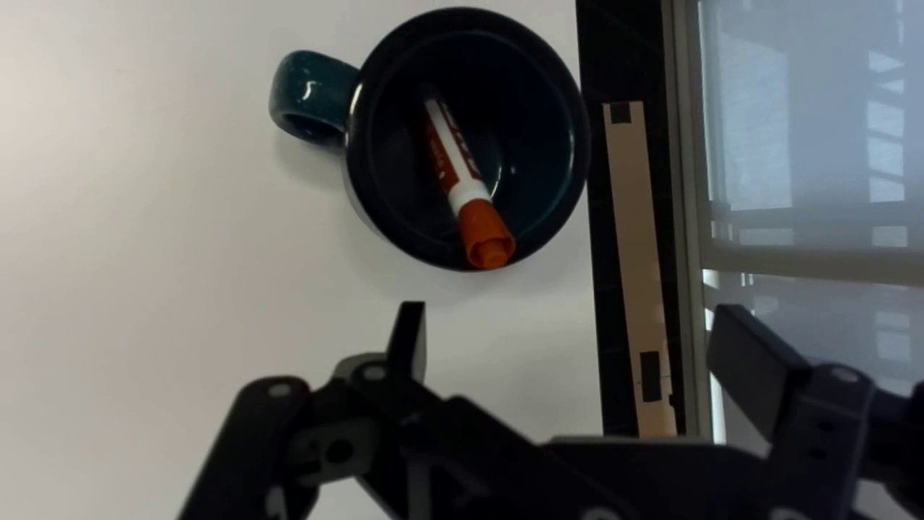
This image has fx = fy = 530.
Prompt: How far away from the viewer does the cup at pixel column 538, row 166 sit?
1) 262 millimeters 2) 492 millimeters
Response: 1

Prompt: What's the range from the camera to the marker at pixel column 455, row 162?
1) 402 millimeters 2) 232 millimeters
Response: 2

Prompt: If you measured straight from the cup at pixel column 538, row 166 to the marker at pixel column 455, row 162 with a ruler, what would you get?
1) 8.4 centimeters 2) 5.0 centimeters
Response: 2

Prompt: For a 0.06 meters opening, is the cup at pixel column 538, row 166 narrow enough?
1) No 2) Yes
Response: 1

